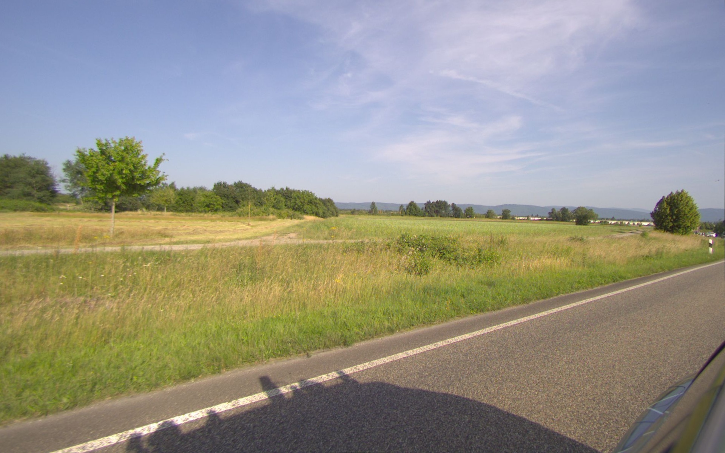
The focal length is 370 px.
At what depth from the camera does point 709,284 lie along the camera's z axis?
1002 cm

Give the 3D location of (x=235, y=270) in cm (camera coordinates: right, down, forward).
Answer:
(-312, 118, 955)

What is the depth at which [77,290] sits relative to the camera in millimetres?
7108

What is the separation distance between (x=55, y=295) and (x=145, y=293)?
1.53 m

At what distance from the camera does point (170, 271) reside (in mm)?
8557

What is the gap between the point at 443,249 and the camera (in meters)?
14.5

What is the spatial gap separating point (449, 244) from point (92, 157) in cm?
1572

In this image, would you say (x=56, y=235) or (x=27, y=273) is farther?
(x=56, y=235)

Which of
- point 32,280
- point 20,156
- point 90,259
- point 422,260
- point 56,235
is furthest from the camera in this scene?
point 20,156

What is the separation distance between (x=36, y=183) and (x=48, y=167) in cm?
354

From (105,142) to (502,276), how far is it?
1745cm

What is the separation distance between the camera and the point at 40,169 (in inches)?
2773

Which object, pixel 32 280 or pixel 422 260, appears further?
pixel 422 260

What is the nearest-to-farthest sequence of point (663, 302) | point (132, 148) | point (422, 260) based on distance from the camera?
1. point (663, 302)
2. point (422, 260)
3. point (132, 148)

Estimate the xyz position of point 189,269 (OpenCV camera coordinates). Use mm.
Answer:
(-3912, 1059, 8727)

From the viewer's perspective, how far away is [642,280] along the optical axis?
10717 mm

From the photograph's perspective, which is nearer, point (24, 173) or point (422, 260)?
point (422, 260)

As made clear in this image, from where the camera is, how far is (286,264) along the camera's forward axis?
410 inches

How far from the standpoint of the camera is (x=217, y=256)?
32.7 ft

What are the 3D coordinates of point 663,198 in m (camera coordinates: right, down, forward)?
(48.54, -3.63, 59.45)

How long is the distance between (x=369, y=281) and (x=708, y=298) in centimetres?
738

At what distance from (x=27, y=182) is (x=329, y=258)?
88.7 metres

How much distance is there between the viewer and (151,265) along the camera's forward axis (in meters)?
8.55
